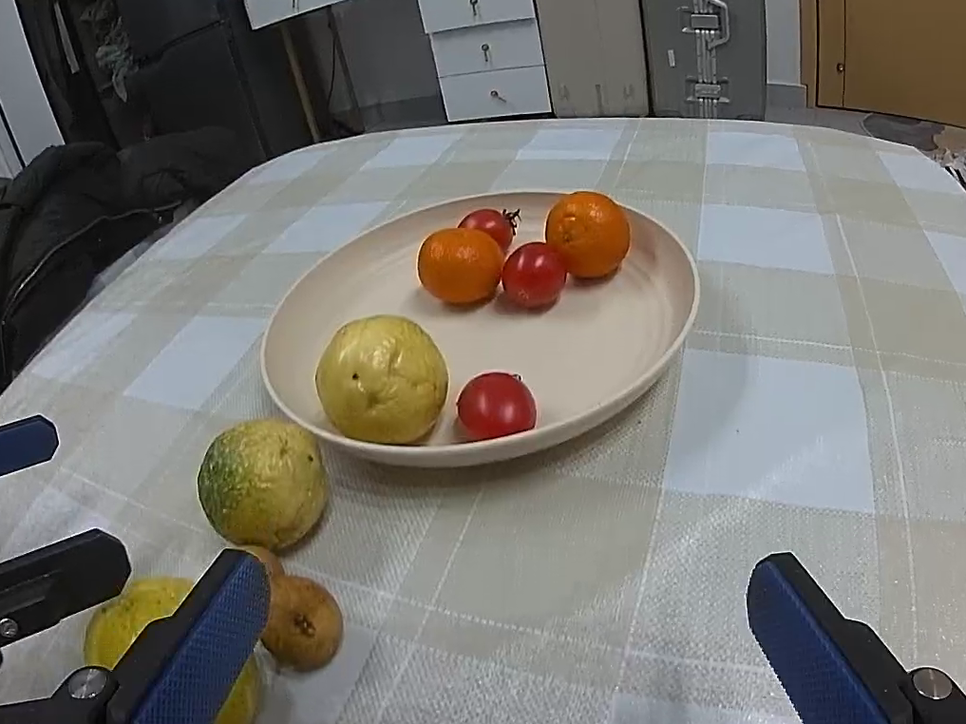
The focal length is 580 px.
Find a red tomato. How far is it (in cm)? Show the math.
Location: (494, 404)
Edge pixels: (457, 414), (532, 395)
Size in pixels = sqrt((532 - 457)^2 + (414 - 395)^2) = 77 px
Physical size ≈ 2.6 cm
Depth = focal length * physical size / size in pixels = 580 * 2.6 / 77 = 19.6 cm
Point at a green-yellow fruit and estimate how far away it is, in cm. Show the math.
Location: (384, 378)
Edge pixels: (315, 380), (447, 380)
Size in pixels = 447 - 315 = 132 px
Physical size ≈ 4.6 cm
Depth = focal length * physical size / size in pixels = 580 * 4.6 / 132 = 20.2 cm
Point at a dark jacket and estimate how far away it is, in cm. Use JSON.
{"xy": [83, 202], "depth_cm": 64.6}
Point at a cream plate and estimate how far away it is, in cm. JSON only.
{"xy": [605, 344], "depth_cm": 24.8}
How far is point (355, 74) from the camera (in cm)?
218.6
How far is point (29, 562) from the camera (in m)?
0.10
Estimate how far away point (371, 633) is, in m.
0.17
